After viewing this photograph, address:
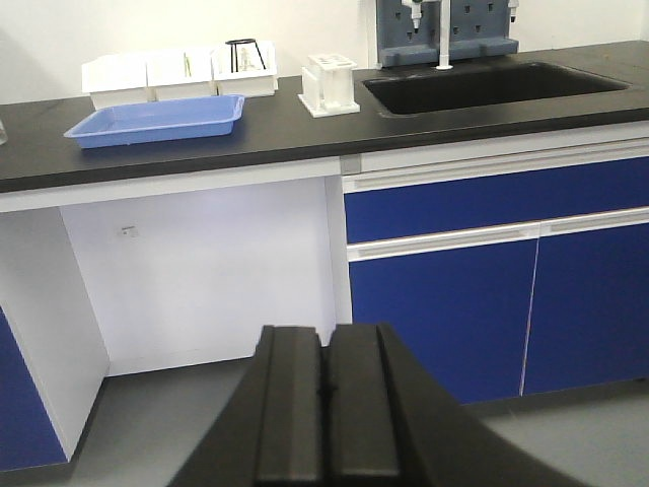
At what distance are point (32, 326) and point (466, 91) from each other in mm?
1206

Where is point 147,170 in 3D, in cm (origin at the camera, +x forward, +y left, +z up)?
(85.5, 30.2, 9.8)

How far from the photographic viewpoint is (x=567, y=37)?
1581mm

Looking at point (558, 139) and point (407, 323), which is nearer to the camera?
point (558, 139)

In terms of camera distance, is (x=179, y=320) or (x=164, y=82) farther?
(x=179, y=320)

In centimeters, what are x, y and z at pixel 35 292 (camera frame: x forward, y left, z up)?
(109.5, 62.7, -13.9)

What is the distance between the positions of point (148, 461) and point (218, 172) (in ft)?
2.586

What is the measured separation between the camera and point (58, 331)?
3.860 ft

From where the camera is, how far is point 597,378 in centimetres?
119.0

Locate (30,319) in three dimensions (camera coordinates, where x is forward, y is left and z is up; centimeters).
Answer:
(106.1, 61.8, -19.0)

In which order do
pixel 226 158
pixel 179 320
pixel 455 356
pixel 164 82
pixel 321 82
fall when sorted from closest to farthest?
pixel 226 158, pixel 321 82, pixel 455 356, pixel 164 82, pixel 179 320

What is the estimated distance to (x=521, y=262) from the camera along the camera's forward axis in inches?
40.62

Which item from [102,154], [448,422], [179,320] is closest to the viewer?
[448,422]

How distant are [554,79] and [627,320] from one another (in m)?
0.631

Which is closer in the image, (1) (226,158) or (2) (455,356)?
(1) (226,158)

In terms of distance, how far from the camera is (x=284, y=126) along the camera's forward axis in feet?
3.269

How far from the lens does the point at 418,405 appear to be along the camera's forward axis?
0.083 meters

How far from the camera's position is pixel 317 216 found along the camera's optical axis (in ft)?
4.383

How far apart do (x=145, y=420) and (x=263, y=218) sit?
2.044 ft

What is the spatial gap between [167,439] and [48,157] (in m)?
0.761

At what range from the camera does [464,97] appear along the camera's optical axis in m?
1.392

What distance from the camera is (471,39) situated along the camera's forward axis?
4.949 feet

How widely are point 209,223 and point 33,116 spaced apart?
519 mm
